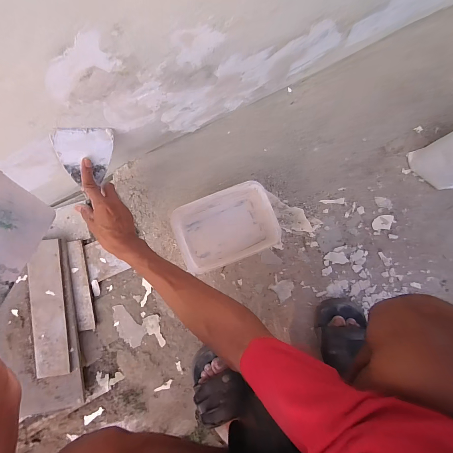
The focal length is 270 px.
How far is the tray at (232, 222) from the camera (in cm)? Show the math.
Edges: (177, 246), (273, 209)
Physical size: about 21.4 cm
Size in the image = sqrt((273 - 177)^2 + (246 - 209)^2) = 103 px
Distance = focal length * physical size / size in the image = 270 * 21.4 / 103 = 56.1 cm
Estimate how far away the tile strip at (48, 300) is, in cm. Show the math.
Edges: (42, 240), (53, 377)
Physical size: about 28.9 cm
Size in the image = sqrt((53 - 42)^2 + (377 - 240)^2) = 137 px
Distance = focal length * physical size / size in the image = 270 * 28.9 / 137 = 57.0 cm
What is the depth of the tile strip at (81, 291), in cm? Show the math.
Edges: (75, 240), (87, 330)
Physical size: about 19.8 cm
Size in the image = sqrt((87 - 75)^2 + (330 - 240)^2) = 91 px
Distance = focal length * physical size / size in the image = 270 * 19.8 / 91 = 58.7 cm
